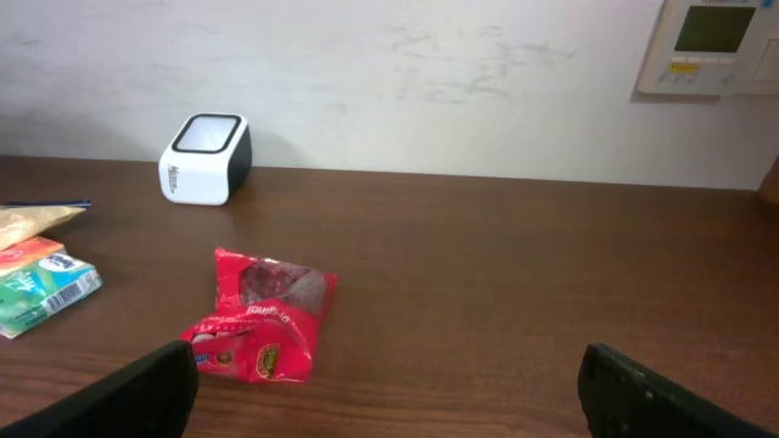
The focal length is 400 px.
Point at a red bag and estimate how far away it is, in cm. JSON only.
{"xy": [252, 340], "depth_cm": 26.9}
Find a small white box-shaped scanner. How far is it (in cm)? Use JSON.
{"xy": [207, 157], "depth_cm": 49.6}
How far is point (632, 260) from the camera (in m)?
0.44
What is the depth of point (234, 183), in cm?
53.1
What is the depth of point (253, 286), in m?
0.32
